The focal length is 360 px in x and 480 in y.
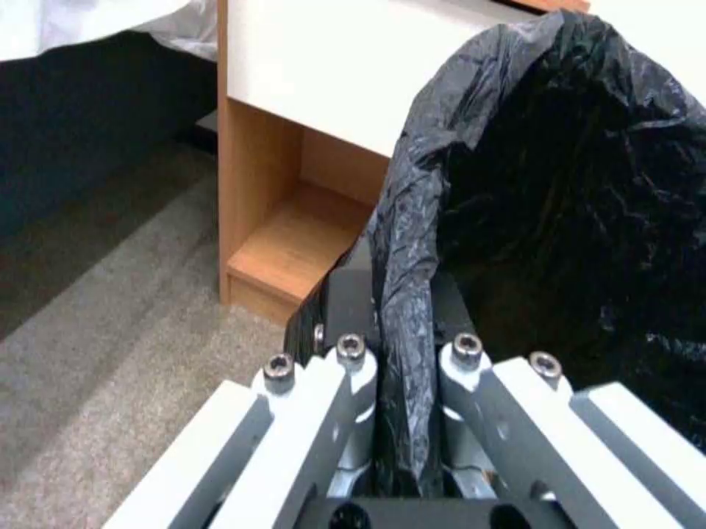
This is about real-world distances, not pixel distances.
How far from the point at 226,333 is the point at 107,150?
261 mm

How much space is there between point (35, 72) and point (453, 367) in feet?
1.488

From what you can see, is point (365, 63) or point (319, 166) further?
point (319, 166)

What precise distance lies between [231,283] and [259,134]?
195 mm

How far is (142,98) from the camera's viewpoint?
48.5cm

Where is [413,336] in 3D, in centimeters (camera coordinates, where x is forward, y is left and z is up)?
(9.7, -1.7, -1.5)

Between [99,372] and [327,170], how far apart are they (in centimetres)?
51.2

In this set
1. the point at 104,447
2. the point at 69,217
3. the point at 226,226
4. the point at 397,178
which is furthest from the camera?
the point at 69,217

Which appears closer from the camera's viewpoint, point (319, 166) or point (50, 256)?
point (50, 256)

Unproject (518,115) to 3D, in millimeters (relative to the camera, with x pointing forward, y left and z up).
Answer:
(149, -69, 46)

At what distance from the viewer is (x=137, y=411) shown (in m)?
0.481

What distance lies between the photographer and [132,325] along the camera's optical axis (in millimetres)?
566

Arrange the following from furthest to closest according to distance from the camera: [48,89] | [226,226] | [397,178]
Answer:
[226,226] → [48,89] → [397,178]

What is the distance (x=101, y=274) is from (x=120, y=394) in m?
0.211

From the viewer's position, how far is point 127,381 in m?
0.504

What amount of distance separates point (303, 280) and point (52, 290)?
15.97 inches

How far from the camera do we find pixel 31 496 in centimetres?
39.7

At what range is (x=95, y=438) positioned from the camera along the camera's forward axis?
1.472 ft

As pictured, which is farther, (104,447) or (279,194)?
(279,194)

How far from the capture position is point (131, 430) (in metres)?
0.463

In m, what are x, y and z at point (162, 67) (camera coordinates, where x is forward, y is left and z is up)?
(0.507, 0.269, 0.210)

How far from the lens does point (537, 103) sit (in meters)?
0.148

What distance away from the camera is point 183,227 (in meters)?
0.745
